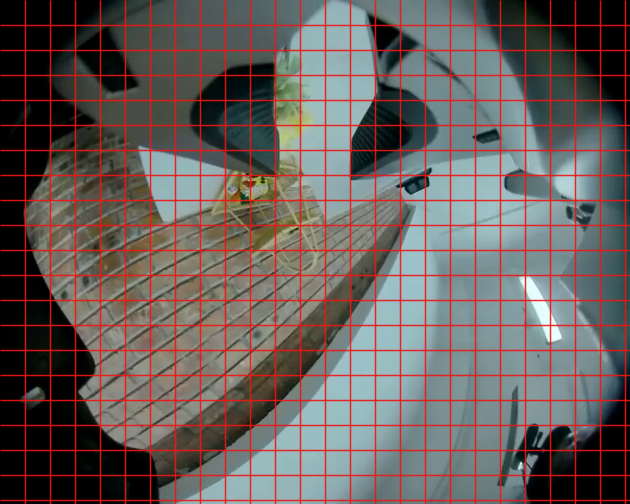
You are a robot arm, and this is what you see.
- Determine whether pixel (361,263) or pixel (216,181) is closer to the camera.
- Pixel (216,181)
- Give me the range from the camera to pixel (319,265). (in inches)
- About 26.7 inches
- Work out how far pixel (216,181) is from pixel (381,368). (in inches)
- About 38.1 inches
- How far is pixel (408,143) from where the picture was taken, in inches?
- About 2.0 inches
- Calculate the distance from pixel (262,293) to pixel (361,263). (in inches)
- About 25.1 inches
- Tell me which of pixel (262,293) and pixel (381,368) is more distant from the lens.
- Pixel (381,368)
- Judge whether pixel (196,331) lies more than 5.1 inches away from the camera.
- Yes
